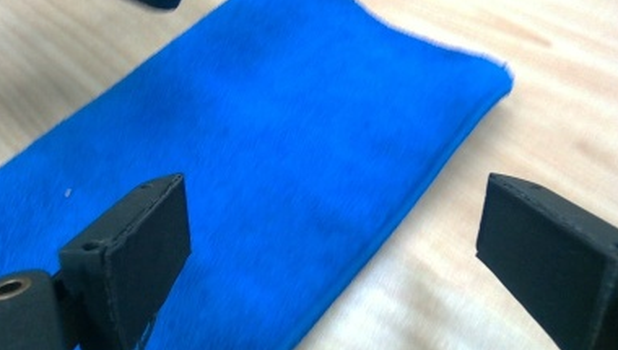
estimated depth of the point at [137, 82] - 177 mm.
direct distance the long hem at [301, 160]–the point at [124, 98] - 96 mm.
measured distance the point at [176, 272] to the point at [244, 248] - 56 mm.
d(the point at [60, 205], the point at [41, 189]) - 13 mm.
